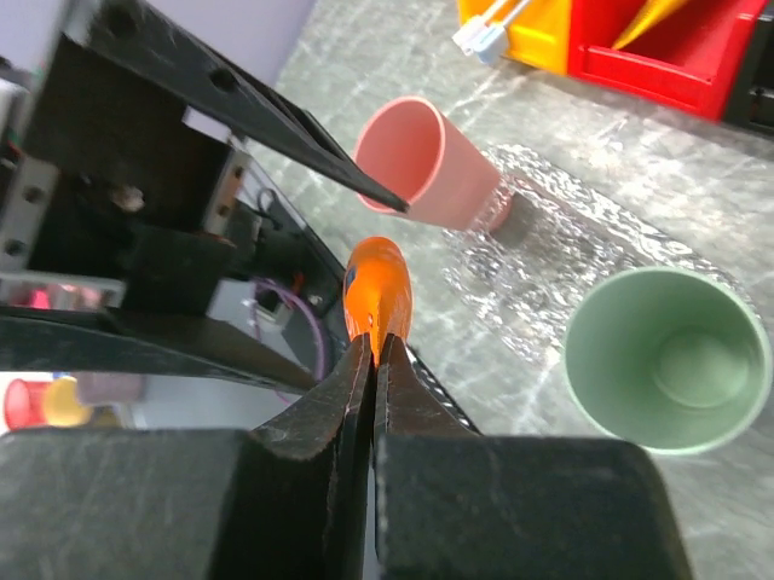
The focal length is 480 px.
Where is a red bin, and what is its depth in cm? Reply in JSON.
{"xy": [675, 71], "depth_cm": 30.9}
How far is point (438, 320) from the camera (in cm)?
46.2
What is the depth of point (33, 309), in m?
0.162
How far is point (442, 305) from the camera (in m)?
0.462
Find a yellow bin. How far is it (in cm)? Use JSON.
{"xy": [538, 35], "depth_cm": 38.2}
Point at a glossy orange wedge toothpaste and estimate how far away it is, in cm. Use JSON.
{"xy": [377, 283], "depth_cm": 17.1}
